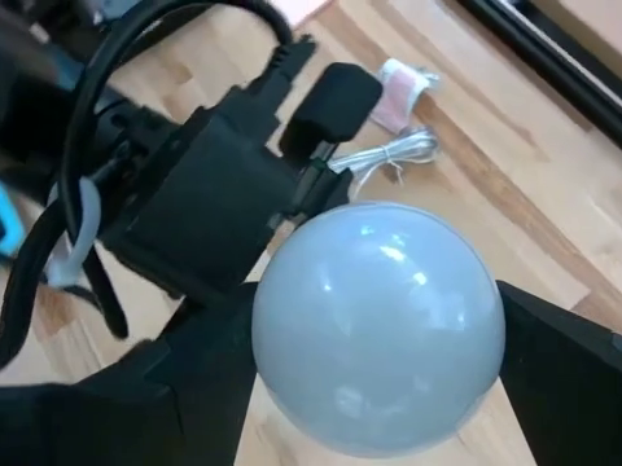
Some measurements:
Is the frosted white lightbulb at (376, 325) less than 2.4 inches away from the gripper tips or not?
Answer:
yep
